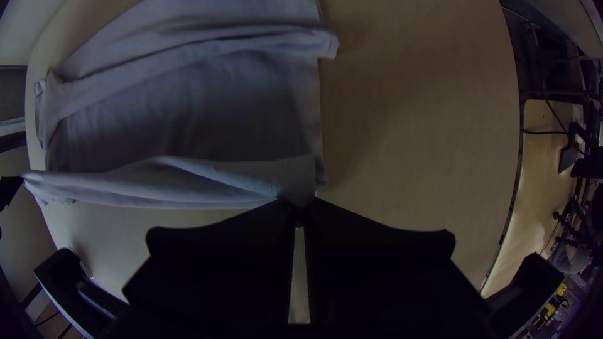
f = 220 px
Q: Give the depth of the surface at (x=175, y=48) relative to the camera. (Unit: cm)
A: 17.7 cm.
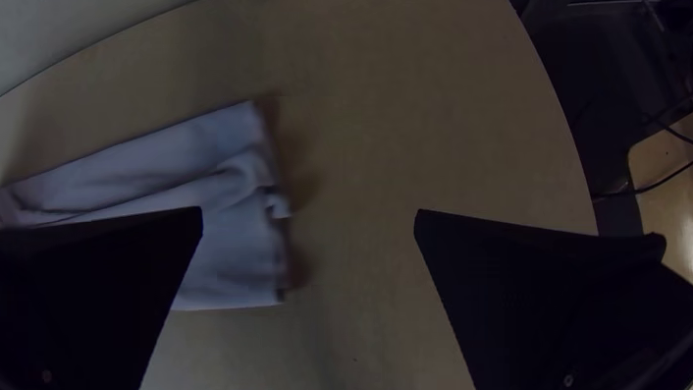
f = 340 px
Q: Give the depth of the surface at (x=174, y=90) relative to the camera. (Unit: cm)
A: 35.5 cm.
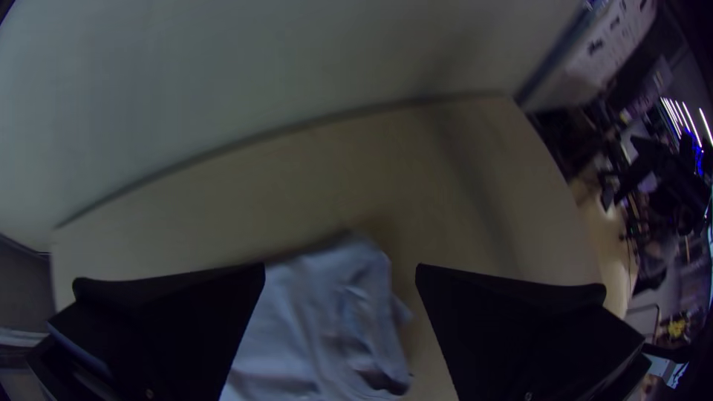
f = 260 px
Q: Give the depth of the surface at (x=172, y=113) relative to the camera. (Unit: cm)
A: 29.0 cm.
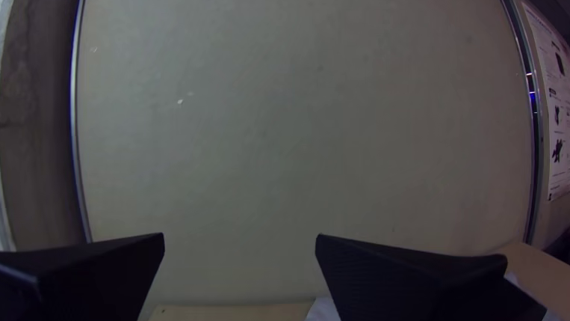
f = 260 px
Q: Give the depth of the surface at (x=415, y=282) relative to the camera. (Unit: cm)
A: 5.2 cm.
